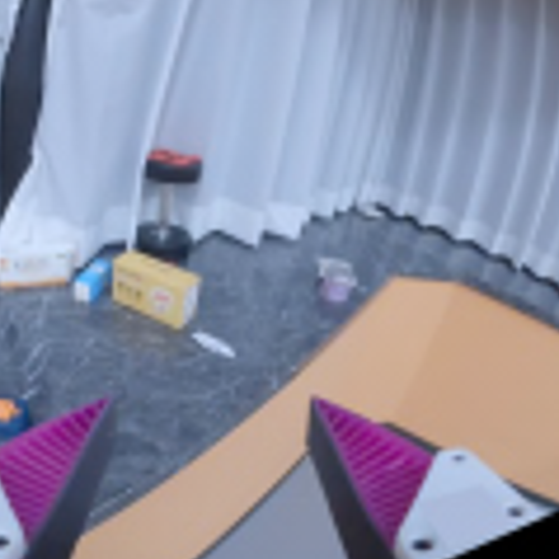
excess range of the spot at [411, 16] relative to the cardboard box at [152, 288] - 0.74 m
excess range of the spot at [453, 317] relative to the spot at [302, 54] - 0.54 m
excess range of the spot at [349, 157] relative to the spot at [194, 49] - 0.74 m
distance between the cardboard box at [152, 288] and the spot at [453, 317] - 1.24 m
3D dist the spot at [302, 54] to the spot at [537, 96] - 1.19 m
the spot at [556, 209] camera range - 1.58 m
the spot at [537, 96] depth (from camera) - 1.41 m
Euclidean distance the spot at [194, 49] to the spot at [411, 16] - 1.23 m
